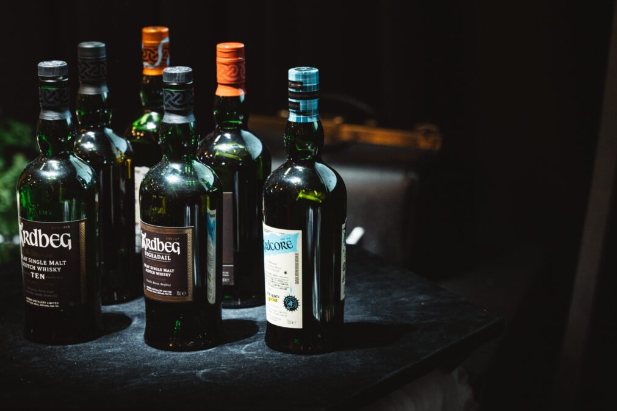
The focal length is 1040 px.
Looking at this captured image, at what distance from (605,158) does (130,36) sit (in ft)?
3.72

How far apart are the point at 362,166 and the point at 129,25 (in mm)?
679

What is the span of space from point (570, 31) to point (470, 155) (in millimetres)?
331

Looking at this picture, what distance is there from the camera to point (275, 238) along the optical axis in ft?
3.61

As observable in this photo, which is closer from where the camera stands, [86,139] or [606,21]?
[86,139]

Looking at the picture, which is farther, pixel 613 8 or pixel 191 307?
pixel 613 8

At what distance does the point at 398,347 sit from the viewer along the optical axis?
115cm

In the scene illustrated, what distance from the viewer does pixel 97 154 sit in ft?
4.08

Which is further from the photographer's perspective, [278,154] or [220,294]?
[278,154]

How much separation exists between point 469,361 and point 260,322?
1.91 ft

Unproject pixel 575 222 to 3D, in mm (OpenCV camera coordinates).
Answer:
(560, 37, 2215)

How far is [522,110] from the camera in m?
2.20

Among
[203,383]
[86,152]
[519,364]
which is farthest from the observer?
[519,364]

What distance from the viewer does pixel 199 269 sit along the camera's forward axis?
3.63ft

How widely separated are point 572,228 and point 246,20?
833 mm

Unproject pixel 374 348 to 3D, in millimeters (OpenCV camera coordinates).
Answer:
(73, 159, 1150)

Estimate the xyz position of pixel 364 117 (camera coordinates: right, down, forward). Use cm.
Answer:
(12, -19, 228)

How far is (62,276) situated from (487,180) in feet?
4.39

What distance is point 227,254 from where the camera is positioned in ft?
4.08

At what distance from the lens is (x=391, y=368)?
3.58 ft

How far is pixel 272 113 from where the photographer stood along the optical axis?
2.34 meters

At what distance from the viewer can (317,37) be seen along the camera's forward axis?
2217mm

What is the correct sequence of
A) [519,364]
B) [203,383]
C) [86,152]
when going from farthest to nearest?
[519,364] > [86,152] > [203,383]
